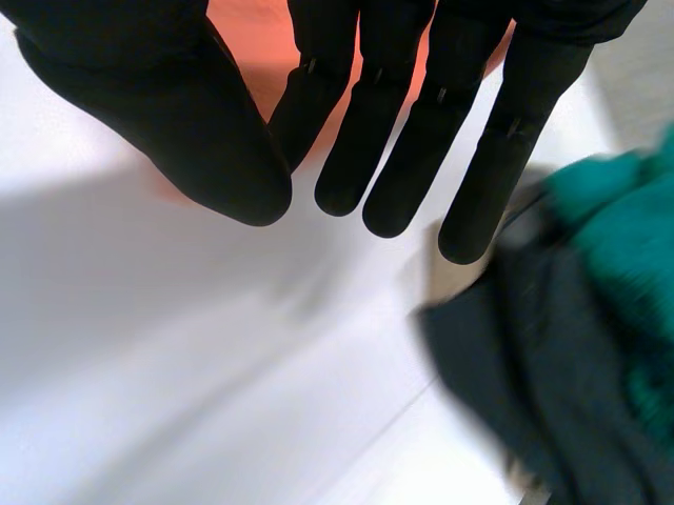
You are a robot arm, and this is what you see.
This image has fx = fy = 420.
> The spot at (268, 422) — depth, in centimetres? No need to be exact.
24 centimetres
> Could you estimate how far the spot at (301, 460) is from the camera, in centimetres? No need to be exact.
25 centimetres
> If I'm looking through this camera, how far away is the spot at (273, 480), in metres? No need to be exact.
0.24 metres
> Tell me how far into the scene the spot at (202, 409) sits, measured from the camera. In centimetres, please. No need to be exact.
22 centimetres
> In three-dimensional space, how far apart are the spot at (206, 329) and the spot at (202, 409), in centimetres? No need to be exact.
4 centimetres
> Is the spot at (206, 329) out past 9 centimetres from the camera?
yes
